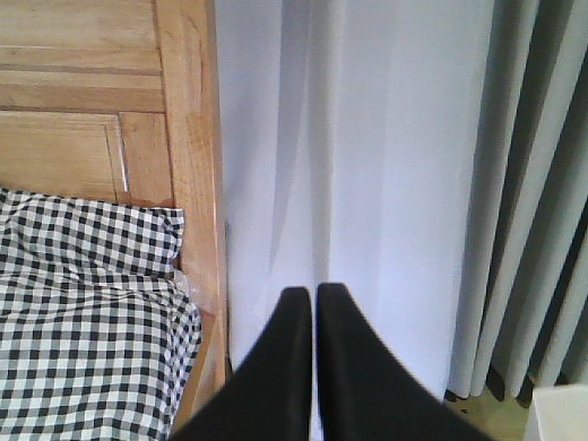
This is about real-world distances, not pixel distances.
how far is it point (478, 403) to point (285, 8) Point (478, 403) and point (285, 8) are 38.5 inches apart.
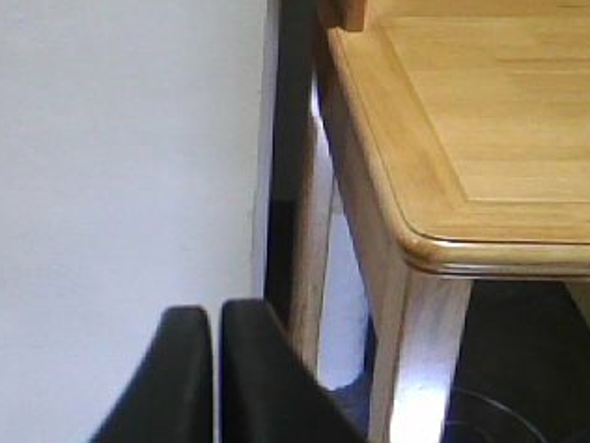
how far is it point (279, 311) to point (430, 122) Point (279, 311) and point (430, 122) are 22.7 inches apart.
